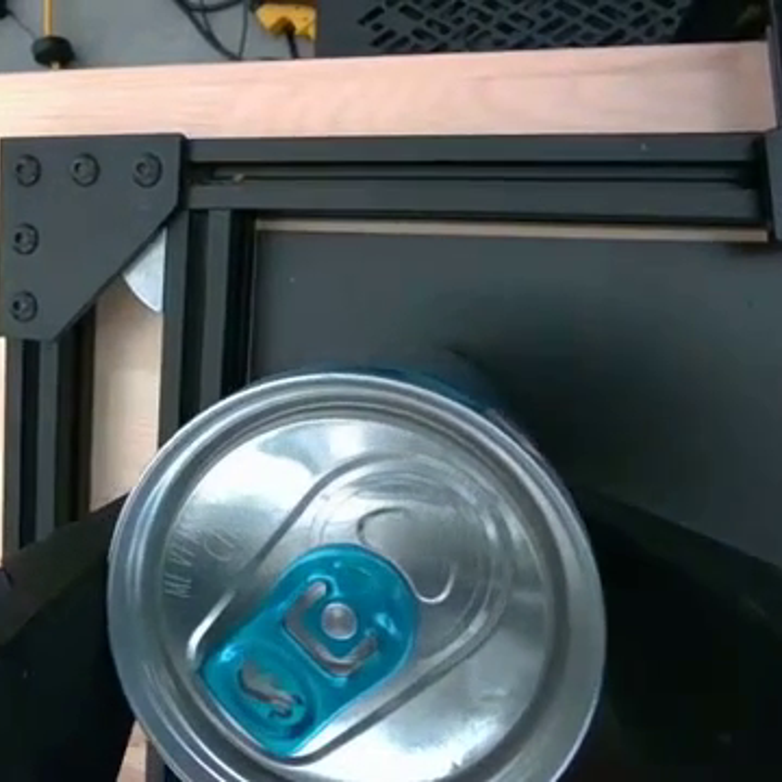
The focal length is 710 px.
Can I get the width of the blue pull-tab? 1.5 cm.
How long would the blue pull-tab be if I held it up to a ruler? 2.5 cm.
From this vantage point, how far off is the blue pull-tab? 7.5 cm.
